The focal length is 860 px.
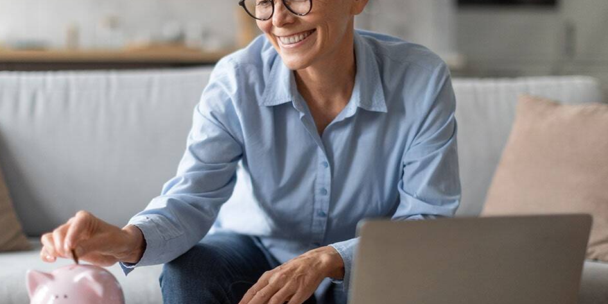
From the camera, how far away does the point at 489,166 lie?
2454 millimetres

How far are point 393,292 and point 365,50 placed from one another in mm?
892

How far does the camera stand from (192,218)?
157cm

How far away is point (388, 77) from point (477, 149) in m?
0.77

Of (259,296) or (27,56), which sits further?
(27,56)

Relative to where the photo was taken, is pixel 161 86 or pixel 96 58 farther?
pixel 96 58

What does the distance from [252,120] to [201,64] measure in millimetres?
3068

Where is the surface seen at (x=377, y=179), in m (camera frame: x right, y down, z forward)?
(0.15, 0.06, 1.75)

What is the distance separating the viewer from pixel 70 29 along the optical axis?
530 centimetres

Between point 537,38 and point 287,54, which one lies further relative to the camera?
point 537,38

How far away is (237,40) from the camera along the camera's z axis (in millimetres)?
5491

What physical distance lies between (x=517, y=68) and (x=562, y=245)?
4467mm

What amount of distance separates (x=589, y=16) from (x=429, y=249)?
4704mm

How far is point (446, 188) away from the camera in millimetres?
1684

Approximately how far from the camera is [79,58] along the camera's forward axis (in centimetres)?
468

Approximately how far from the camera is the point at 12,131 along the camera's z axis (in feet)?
7.93

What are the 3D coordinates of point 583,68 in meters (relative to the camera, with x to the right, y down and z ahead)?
(1.71, -0.51, 5.32)

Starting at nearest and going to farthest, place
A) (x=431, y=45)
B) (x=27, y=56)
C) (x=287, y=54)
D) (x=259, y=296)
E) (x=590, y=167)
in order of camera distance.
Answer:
(x=259, y=296)
(x=287, y=54)
(x=590, y=167)
(x=27, y=56)
(x=431, y=45)

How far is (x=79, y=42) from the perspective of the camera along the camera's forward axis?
5.40 metres

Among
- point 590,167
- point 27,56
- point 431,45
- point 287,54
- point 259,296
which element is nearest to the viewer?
point 259,296

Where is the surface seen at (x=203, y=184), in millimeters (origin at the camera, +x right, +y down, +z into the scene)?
(-192, 62, 1633)

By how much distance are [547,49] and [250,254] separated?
3.99 meters

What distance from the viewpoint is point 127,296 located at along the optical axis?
1956mm
